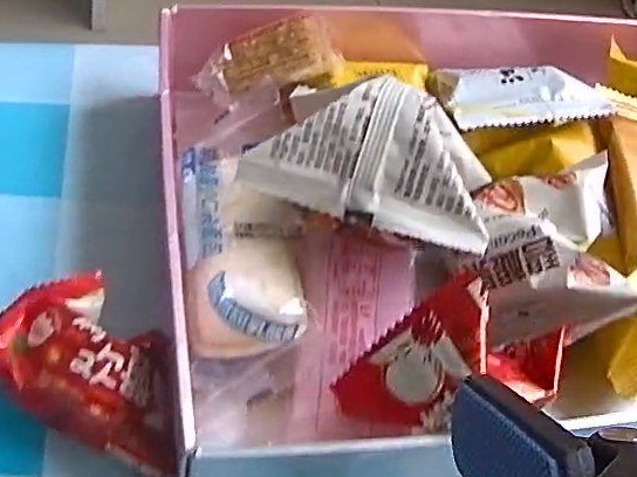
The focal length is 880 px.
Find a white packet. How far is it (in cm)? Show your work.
Location: (371, 150)
Opposite edges: (358, 215), (399, 81)
Span in pixels = sqrt((399 - 358)^2 + (215 - 81)^2) = 140 px
Real span: about 4.4 cm
Distance from the camera = focal length * real span / span in pixels = 880 * 4.4 / 140 = 27.7 cm
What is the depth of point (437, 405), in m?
0.217
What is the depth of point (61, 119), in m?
0.355
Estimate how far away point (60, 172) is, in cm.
33.3
